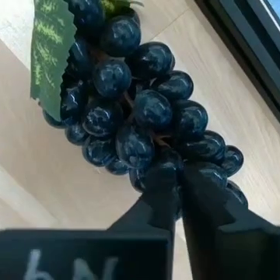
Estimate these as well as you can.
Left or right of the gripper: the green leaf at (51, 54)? To grasp the green leaf at (51, 54), the jaws have to slide left.
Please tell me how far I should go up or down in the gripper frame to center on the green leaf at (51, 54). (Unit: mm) Looking through the wrist camera, the vertical separation between the gripper's forward line and the green leaf at (51, 54) is 53 millimetres up.
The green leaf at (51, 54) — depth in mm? Looking through the camera, the green leaf at (51, 54) is about 100 millimetres away.
